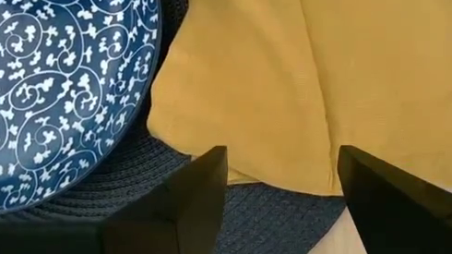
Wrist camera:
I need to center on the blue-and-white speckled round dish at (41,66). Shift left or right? Left.
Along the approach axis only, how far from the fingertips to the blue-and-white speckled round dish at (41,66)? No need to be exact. 0.09 metres.
